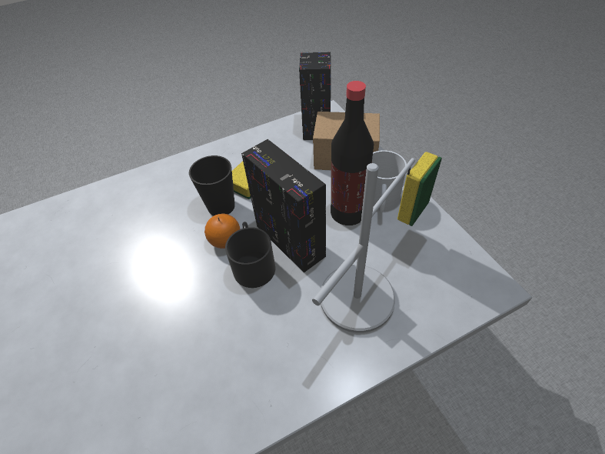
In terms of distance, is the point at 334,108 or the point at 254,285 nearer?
the point at 254,285

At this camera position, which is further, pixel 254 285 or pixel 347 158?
pixel 254 285

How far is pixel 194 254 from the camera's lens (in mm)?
815

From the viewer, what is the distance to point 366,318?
27.29 inches

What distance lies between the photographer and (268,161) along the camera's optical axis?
0.680 metres

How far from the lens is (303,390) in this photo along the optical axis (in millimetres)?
636

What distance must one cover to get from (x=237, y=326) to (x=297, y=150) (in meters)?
0.481

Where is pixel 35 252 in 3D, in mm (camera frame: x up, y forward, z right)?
(-52, 838, -556)

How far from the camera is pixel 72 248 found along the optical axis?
84.0cm

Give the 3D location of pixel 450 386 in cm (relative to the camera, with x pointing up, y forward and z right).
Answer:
(-59.0, 148.2, 54.6)

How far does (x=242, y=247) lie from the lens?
0.783m

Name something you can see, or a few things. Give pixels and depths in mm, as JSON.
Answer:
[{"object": "sponge", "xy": [418, 188], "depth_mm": 646}, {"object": "mug", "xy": [250, 251], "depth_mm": 802}, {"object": "box", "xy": [287, 203], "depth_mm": 653}]

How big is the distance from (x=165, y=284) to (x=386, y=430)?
3.381 feet

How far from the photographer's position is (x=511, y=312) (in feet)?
2.377

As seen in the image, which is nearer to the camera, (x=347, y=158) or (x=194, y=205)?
(x=347, y=158)

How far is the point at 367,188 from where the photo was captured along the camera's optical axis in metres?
0.506

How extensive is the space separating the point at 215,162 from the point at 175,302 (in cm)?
29.6

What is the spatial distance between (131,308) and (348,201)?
1.493 ft
